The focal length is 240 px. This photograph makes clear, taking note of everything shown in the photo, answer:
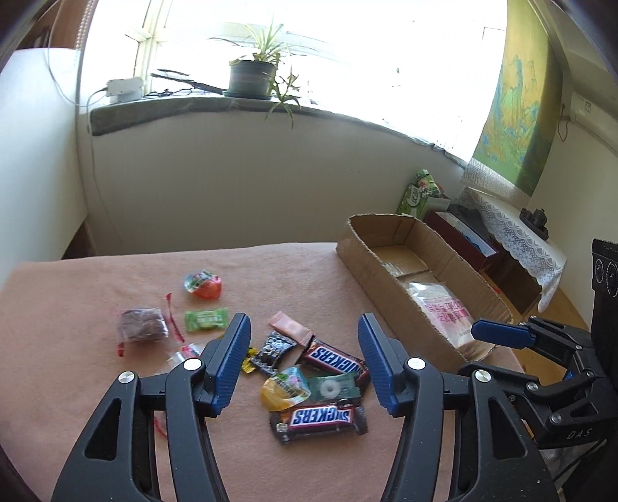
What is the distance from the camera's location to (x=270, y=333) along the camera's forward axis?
0.786ft

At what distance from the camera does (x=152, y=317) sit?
183 millimetres

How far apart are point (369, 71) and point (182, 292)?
1674 millimetres

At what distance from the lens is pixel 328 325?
26.2 centimetres

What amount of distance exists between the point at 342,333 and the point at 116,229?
73.2 cm

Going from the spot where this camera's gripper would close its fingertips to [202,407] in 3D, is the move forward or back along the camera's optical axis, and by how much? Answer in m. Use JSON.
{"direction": "back", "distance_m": 0.069}

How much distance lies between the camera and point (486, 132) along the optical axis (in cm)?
79.4

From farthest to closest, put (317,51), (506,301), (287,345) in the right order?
(317,51)
(506,301)
(287,345)

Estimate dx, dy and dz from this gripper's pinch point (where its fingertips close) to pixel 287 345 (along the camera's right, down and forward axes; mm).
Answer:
(-17, 54, 96)

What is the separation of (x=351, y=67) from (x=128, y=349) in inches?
66.33

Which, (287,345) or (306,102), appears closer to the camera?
(287,345)

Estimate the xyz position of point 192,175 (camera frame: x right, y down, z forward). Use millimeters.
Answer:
(-315, -227, 588)

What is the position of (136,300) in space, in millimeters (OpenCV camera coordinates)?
(-196, 51, 223)

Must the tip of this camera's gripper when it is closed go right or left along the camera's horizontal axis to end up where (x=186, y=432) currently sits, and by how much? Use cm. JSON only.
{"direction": "left", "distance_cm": 3.2}

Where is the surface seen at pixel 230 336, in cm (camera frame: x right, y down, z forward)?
(-3.2, 3.5, 9.5)

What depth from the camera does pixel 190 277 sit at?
10.17 inches

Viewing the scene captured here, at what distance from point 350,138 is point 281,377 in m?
0.717

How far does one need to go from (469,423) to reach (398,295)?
0.204 metres

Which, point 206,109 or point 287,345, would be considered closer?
point 287,345

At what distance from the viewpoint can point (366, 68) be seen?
116.0 cm

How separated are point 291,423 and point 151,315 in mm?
157

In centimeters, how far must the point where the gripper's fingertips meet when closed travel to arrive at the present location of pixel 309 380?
10.8

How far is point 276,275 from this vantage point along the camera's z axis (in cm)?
31.0

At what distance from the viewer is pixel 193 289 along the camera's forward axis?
245 millimetres

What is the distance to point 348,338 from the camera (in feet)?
0.828

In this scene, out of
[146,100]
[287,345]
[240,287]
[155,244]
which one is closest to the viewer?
[287,345]
